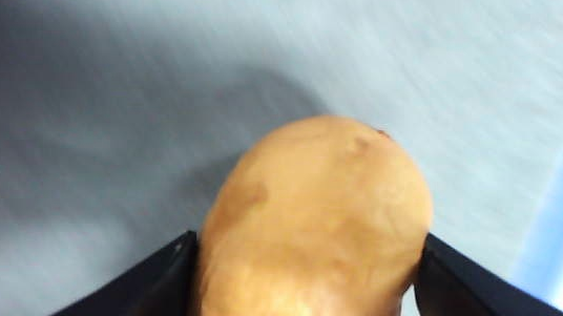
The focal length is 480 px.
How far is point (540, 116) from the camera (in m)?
0.172
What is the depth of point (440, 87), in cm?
16.3
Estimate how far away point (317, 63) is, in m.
0.155
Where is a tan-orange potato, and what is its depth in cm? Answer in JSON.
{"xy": [317, 224], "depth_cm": 9.9}
